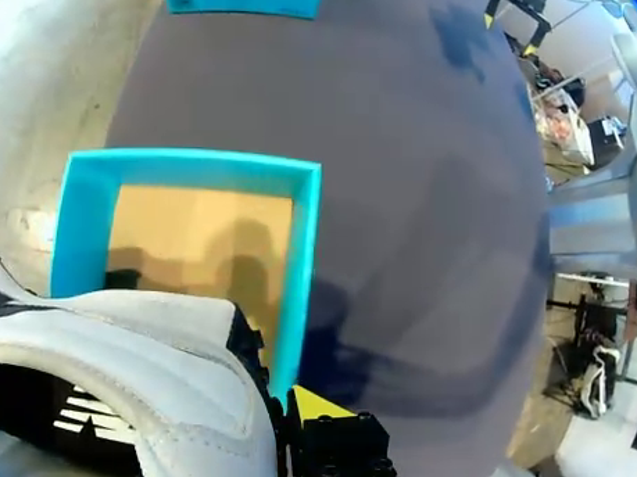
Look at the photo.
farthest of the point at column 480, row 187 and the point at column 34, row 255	the point at column 34, row 255
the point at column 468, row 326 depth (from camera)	49.4 centimeters
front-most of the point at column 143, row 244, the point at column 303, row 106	the point at column 143, row 244
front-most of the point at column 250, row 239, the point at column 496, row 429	the point at column 250, row 239
